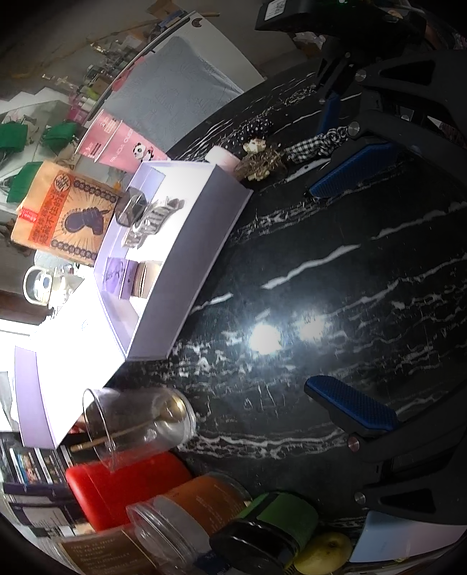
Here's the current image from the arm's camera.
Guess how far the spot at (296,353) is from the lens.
0.167 m
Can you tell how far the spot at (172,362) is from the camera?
0.248 m
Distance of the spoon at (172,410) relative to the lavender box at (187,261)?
0.154 m
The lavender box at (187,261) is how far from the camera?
0.211 m
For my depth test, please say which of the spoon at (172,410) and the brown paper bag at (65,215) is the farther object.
the brown paper bag
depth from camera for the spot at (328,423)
0.139 m
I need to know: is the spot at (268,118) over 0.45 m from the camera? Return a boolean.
false
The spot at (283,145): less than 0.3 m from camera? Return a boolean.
true
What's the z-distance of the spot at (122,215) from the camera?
0.259 m
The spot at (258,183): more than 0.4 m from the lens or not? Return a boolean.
false
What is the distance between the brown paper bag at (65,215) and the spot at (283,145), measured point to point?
0.363 m
